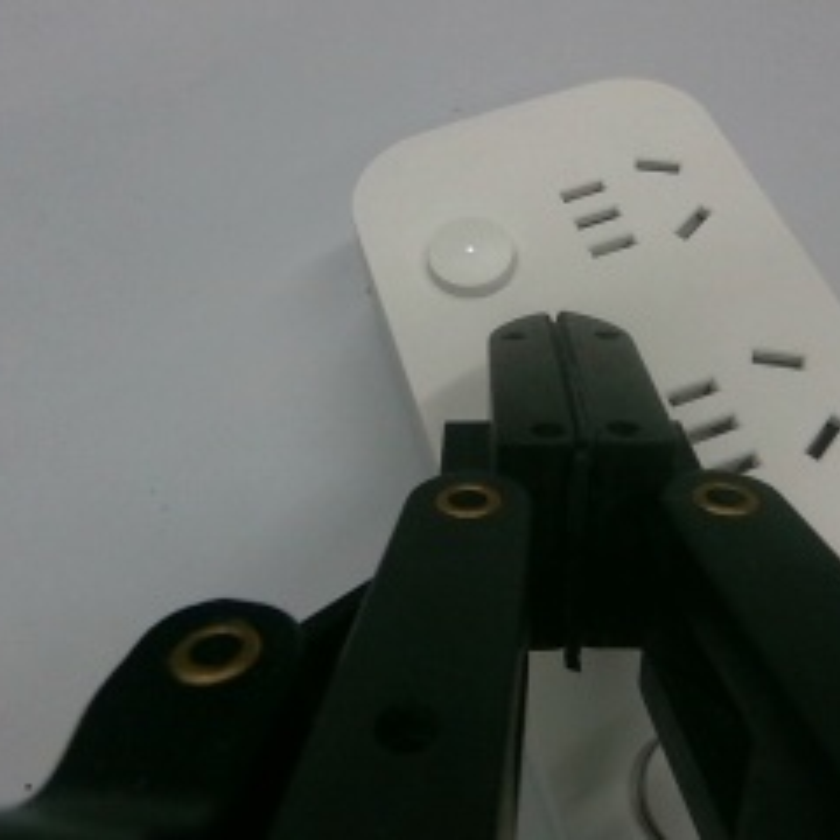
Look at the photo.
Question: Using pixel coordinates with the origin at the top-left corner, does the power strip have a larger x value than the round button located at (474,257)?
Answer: Yes

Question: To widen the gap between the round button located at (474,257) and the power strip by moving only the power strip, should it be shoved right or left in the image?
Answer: Right

